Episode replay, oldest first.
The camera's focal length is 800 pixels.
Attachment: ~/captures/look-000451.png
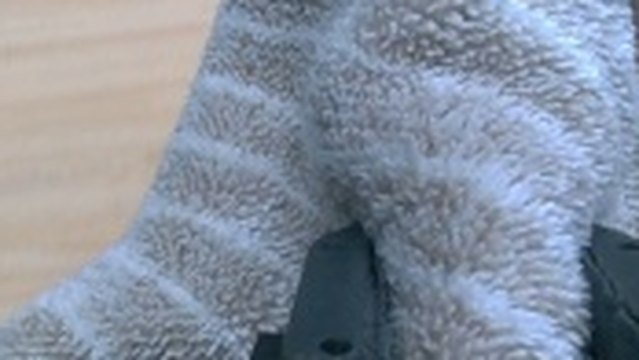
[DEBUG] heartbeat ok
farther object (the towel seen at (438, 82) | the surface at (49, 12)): surface at (49, 12)
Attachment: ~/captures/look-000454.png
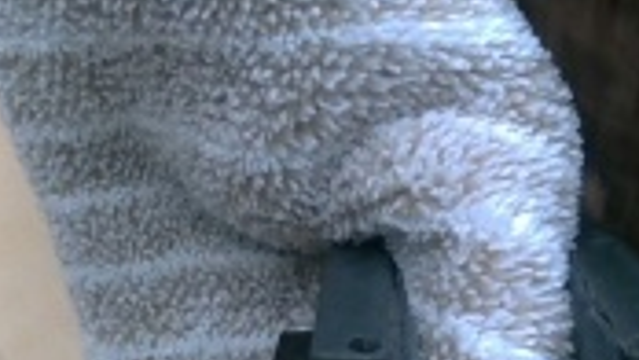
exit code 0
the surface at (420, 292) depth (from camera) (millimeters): 91
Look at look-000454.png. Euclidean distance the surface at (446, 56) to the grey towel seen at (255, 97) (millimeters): 25
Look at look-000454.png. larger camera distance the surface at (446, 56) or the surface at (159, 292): surface at (159, 292)
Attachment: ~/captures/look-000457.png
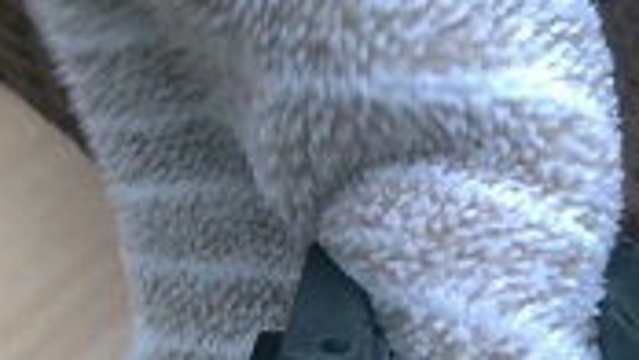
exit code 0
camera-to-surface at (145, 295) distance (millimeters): 129
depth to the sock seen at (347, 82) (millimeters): 91
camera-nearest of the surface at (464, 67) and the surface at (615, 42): surface at (464, 67)
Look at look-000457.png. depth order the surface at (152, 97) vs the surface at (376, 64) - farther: surface at (152, 97)
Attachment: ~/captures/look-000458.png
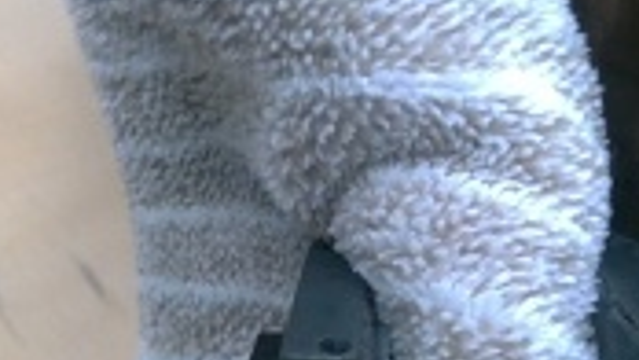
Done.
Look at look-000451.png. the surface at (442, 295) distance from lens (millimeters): 90
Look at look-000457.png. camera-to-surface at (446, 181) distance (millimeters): 88
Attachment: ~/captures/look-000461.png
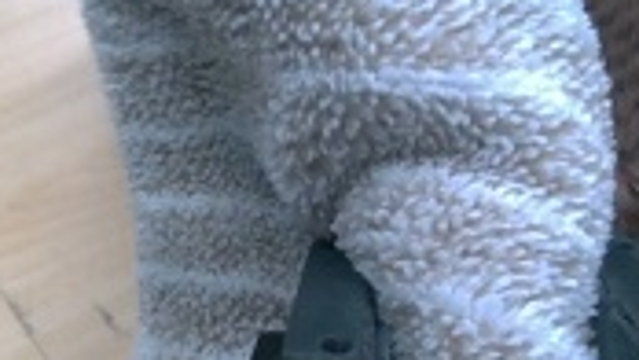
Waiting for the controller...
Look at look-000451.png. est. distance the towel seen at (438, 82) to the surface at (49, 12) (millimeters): 274
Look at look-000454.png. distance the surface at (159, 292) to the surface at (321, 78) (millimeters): 51
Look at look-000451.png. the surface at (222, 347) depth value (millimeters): 121
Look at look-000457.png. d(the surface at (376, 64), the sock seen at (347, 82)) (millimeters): 4
